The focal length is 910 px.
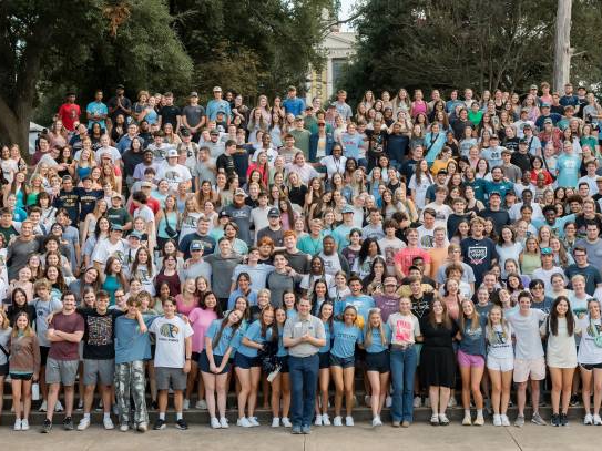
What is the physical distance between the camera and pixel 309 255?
12619mm

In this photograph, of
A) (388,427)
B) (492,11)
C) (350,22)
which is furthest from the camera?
(350,22)

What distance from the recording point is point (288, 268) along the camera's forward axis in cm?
1195

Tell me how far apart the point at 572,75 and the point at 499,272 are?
25.1 meters

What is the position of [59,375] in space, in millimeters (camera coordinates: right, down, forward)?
(-2958, 1835, 11316)

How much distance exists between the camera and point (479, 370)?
1123cm

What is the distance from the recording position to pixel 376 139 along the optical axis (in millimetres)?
16764

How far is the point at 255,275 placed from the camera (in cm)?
1206

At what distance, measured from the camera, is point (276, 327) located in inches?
446

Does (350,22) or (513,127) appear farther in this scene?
(350,22)

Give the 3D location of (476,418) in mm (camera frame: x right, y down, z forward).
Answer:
(2220, 2446, 11443)

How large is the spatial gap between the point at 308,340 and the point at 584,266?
3.95 meters

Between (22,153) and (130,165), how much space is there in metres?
11.3

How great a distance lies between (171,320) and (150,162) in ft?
17.3

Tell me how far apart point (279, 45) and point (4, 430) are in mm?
21634

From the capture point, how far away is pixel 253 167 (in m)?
15.5

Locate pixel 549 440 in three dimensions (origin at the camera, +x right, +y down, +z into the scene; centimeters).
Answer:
(290, 251, 1049)

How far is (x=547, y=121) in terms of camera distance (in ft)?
57.3

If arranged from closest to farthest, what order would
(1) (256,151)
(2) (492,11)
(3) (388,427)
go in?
(3) (388,427) → (1) (256,151) → (2) (492,11)

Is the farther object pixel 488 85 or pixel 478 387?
pixel 488 85

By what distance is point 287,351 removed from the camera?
443 inches

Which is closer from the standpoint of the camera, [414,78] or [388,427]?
[388,427]

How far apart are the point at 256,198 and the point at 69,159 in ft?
13.6
